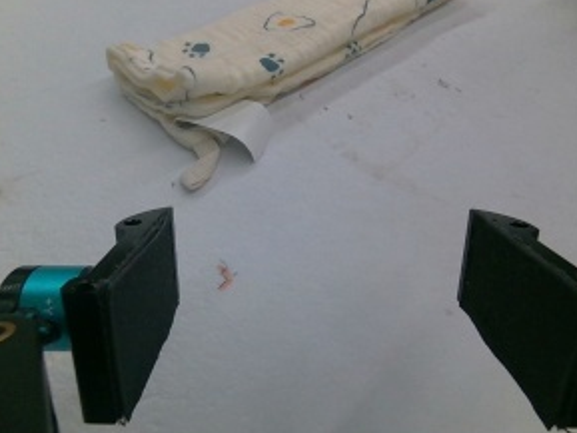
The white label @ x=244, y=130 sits 20.7 centimeters from the camera.
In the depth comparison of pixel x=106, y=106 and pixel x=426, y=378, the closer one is pixel x=426, y=378.
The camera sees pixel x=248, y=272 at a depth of 17.1 centimeters.
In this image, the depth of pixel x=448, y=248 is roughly 18.9 centimeters.
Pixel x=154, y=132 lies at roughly 21.6 centimeters from the camera.
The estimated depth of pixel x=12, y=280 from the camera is 7.8 centimeters.
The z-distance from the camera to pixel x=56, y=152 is 20.1 centimeters.
